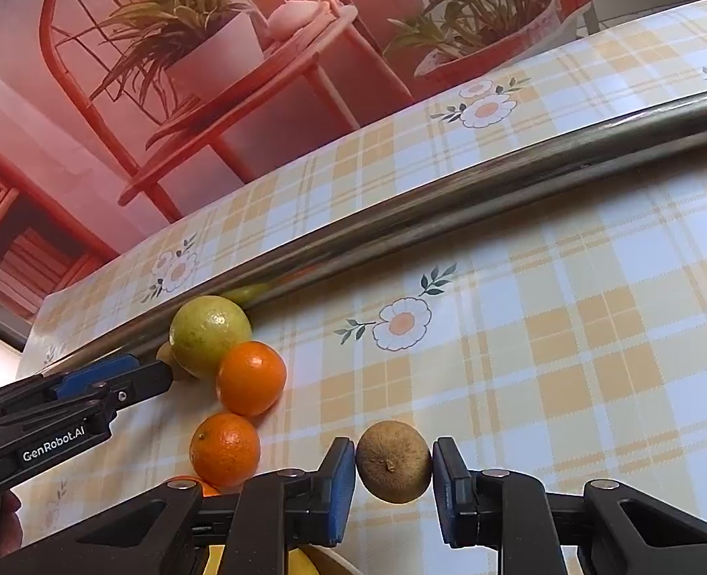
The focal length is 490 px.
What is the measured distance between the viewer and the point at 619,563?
0.058 meters

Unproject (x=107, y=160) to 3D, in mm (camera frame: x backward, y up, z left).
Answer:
(-661, 192, 362)

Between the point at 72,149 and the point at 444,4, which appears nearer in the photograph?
the point at 72,149

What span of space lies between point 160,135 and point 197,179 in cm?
9.6

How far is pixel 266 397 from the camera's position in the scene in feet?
0.795

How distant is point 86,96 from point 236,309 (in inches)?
20.70

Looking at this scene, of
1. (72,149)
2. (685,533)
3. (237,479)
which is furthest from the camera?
(72,149)

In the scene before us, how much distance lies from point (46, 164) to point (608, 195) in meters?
0.703

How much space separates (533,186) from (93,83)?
0.621 metres

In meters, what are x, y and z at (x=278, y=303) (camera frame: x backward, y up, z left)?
(-0.301, -0.009, 0.045)

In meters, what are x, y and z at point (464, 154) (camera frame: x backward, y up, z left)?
(-0.295, 0.082, -0.066)

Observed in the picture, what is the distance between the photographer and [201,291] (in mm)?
303

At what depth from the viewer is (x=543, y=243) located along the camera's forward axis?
22.6cm

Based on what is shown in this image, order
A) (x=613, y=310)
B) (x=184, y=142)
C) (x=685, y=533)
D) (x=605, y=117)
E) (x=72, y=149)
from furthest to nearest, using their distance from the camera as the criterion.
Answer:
(x=184, y=142) → (x=72, y=149) → (x=605, y=117) → (x=613, y=310) → (x=685, y=533)

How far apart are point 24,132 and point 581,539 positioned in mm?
757

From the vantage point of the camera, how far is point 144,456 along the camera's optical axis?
0.952 feet

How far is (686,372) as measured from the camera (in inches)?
6.17

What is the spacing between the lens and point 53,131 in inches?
23.43

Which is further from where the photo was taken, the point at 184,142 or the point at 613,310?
the point at 184,142

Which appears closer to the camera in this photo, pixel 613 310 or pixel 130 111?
pixel 613 310

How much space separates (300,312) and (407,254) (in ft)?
0.229

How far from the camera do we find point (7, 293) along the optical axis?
0.672 metres

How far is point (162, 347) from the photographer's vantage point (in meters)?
0.300
